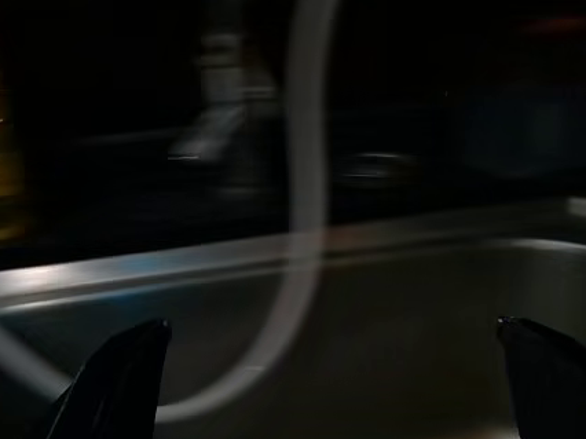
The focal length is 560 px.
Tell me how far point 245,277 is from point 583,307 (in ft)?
0.800

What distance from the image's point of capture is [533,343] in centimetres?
9.6

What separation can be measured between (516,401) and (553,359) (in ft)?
0.065

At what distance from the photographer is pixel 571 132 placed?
43.8 cm

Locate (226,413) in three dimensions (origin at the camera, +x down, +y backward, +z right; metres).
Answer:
(0.146, -0.411, -0.050)

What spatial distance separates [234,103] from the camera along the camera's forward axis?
1.264 feet

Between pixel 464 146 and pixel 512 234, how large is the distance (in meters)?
0.098

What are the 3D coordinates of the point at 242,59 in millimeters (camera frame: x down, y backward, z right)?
(-111, -390, -35)

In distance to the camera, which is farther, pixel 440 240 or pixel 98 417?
pixel 440 240

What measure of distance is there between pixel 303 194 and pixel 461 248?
4.92 inches

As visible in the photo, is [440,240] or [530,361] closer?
[530,361]

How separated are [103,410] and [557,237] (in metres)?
0.401

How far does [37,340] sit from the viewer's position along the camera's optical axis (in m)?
0.376

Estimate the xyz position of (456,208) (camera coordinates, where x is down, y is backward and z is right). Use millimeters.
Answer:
(-9, -428, 125)

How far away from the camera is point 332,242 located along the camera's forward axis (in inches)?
15.83

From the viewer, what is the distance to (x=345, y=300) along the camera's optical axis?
15.94 inches

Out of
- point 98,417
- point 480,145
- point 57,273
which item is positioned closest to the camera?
point 98,417

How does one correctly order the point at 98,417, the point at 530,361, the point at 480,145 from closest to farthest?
the point at 98,417 → the point at 530,361 → the point at 480,145

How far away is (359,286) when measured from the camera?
0.404 m

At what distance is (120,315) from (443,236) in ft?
0.794

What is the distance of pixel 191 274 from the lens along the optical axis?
39.2 centimetres

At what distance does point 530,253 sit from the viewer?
40.8 centimetres

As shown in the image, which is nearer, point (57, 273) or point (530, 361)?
point (530, 361)
